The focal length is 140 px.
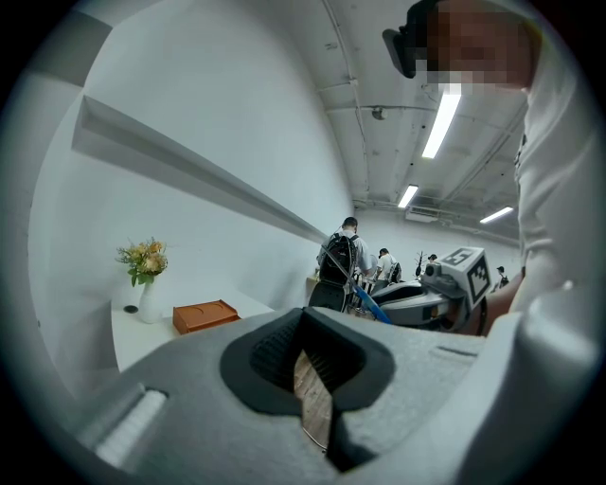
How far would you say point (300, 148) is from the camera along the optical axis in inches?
49.14

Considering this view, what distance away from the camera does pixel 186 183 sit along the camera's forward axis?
0.59m

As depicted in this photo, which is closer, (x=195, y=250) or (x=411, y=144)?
(x=195, y=250)

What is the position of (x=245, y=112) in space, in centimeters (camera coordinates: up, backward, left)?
(75.1, -63.1, 33.5)

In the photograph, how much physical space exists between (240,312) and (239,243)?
48.4 cm

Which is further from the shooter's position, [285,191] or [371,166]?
[371,166]

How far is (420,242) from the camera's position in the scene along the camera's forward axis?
442.7 cm

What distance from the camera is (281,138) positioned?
97.5 centimetres

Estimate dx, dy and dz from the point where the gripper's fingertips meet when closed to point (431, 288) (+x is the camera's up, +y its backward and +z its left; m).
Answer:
(-0.023, -0.068, -0.197)

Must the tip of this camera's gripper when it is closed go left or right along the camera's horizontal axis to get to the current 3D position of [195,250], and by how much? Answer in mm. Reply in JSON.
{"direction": "left", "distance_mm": 627}

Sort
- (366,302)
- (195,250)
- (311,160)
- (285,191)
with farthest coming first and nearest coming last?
(311,160) > (285,191) > (195,250) > (366,302)

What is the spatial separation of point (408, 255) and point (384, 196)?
233.4 centimetres

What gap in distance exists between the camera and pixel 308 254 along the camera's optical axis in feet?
7.41

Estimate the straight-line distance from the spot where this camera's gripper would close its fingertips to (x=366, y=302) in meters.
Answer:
0.10

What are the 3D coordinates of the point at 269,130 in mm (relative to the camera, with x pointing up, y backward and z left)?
(772, -837, 236)

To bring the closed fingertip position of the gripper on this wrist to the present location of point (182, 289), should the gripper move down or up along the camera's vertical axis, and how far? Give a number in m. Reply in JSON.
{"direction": "down", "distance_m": 0.223}

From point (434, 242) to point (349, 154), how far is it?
460.8cm

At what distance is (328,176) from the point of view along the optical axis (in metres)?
2.08

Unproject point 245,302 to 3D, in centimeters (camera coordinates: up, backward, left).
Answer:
(-41.4, -87.6, 38.5)

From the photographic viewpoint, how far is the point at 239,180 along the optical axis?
2.481ft

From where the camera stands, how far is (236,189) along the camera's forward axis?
0.90 meters

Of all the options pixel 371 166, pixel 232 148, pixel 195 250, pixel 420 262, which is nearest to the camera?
pixel 232 148

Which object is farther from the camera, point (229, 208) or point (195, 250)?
point (229, 208)

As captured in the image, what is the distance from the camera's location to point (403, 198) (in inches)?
123.56

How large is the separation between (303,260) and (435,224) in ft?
18.11

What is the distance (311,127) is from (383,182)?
3019 mm

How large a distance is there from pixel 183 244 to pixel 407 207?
5.72 metres
